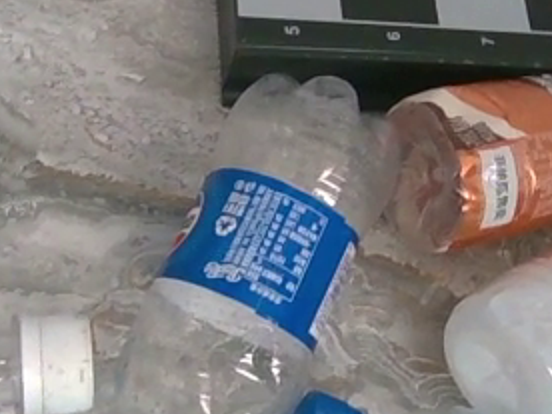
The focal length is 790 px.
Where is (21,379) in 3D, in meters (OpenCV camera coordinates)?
(-0.074, 0.050, 0.229)

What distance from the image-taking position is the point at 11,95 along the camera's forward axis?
30.0 centimetres

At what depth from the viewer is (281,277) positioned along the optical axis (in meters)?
0.240

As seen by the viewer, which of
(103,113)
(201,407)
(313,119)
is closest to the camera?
(201,407)

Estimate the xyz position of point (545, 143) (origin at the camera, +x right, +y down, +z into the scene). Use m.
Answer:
(0.094, -0.023, 0.273)

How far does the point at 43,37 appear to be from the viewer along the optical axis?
0.310 m

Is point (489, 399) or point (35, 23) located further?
point (35, 23)

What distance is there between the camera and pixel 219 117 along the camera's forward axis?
31.6cm

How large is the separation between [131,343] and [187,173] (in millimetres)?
84

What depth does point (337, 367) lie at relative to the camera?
29.4cm

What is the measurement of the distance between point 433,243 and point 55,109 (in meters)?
0.151

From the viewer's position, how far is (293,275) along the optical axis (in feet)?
0.794

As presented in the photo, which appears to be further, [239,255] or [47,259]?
[47,259]

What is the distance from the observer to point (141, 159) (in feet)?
0.993

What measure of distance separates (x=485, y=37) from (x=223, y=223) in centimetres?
13.6

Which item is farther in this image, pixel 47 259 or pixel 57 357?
pixel 47 259

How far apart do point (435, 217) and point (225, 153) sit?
77 mm

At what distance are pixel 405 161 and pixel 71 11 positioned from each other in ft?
0.483

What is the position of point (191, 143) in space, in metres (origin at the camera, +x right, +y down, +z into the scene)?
(-0.033, -0.025, 0.310)

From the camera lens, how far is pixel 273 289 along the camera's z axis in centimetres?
23.9

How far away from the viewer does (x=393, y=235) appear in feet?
1.022

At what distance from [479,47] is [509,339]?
118 millimetres

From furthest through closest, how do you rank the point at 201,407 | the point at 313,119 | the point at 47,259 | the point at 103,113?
the point at 103,113, the point at 47,259, the point at 313,119, the point at 201,407
